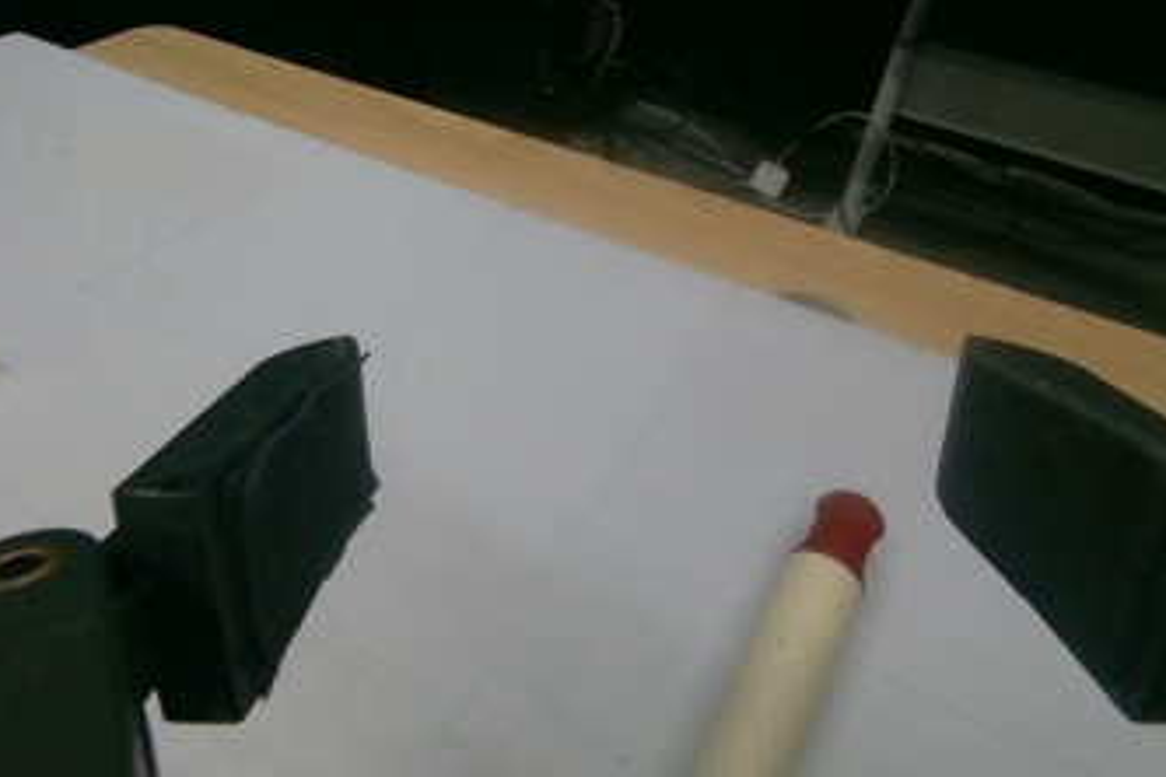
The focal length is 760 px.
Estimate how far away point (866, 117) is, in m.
1.513
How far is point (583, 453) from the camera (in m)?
0.269
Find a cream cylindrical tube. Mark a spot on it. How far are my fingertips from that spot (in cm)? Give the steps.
Where the fingertips would meet: at (654, 401), depth ~ 11.2 cm
Cream cylindrical tube: at (782, 673), depth ~ 19.4 cm
Ahead = object depth - fingertip depth = 19.4 - 11.2 = 8.2 cm
Right of the fingertips ~ 3.9 cm
Down from the fingertips ~ 7.5 cm
Straight-line distance = sqrt(ahead**2 + right**2 + down**2) = sqrt(8.2**2 + 3.9**2 + 7.5**2) = 11.8 cm
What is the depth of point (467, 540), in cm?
24.1
